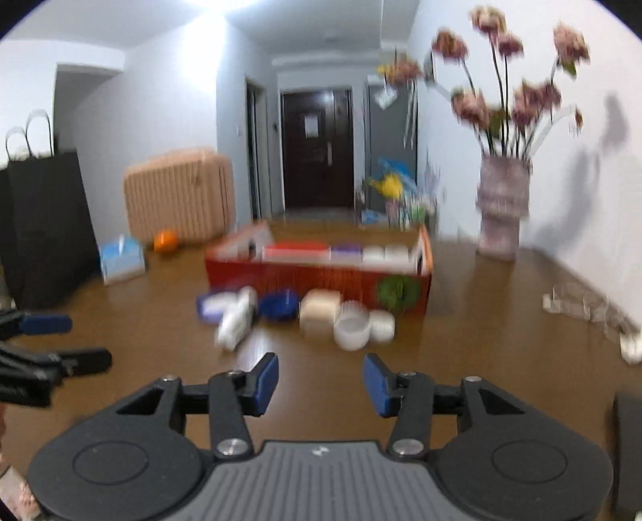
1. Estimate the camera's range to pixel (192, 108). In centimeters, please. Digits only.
240.0
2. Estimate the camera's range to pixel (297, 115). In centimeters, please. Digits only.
426.0
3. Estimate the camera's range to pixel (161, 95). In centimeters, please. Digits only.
233.5
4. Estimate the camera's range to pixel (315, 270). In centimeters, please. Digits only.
38.1
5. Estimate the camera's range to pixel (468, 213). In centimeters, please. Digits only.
138.4
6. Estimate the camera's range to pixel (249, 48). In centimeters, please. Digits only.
282.0
